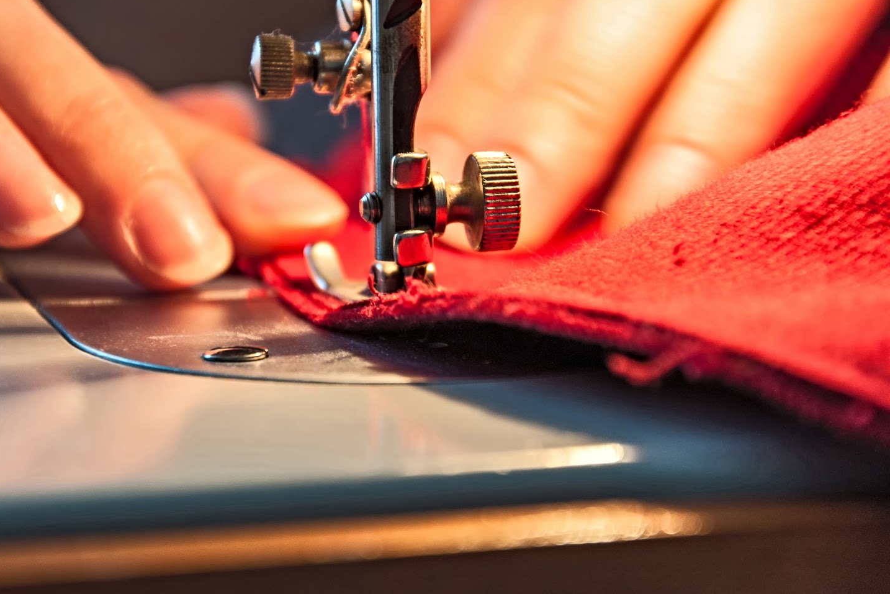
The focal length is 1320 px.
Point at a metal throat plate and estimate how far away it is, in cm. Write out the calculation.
Position in the image: (257, 325)
Edge pixels: (4, 271), (594, 360)
Apparent size = √((594 - 4)² + (360 - 271)²) = 597 px
Physical size ≈ 6.5 cm
Depth = focal length · physical size / apparent size = 1320 · 6.5 / 597 = 14.4 cm
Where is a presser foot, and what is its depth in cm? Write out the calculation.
Position in the image: (360, 289)
Edge pixels: (307, 269), (436, 284)
Apparent size = √((436 - 307)² + (284 - 269)²) = 130 px
Physical size ≈ 1.6 cm
Depth = focal length · physical size / apparent size = 1320 · 1.6 / 130 = 16.2 cm
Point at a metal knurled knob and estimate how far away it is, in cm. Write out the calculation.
Position in the image: (494, 202)
Edge pixels: (490, 151), (496, 250)
Apparent size = √((496 - 490)² + (250 - 151)²) = 99 px
Physical size ≈ 1.0 cm
Depth = focal length · physical size / apparent size = 1320 · 1.0 / 99 = 13.3 cm
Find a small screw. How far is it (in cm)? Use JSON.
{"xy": [236, 354], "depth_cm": 13.3}
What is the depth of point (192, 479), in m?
0.10
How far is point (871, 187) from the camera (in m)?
0.13
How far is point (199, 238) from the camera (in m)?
0.17
